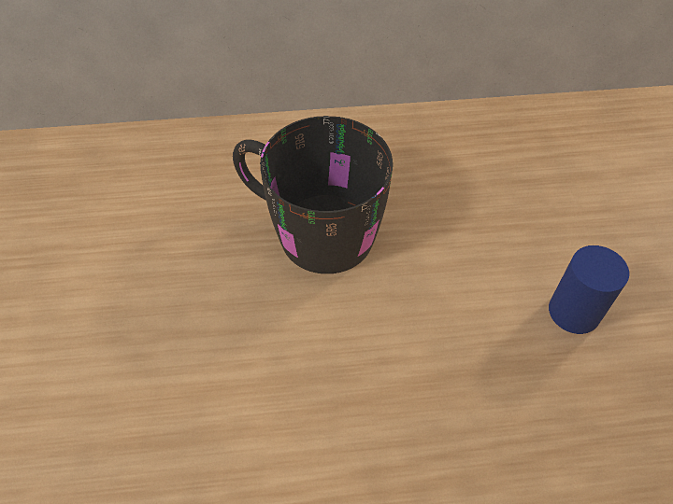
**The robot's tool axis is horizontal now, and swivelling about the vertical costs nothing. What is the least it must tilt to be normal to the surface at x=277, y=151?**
2°

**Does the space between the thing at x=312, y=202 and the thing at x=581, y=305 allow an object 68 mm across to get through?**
yes

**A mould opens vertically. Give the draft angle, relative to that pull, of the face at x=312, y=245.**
6°

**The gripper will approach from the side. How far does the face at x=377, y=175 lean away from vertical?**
5°

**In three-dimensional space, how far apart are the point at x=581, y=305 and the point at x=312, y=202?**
234 mm

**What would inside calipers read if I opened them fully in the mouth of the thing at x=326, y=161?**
95 mm

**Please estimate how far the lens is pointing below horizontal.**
54°

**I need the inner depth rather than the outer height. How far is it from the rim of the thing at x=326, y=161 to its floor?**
83 mm

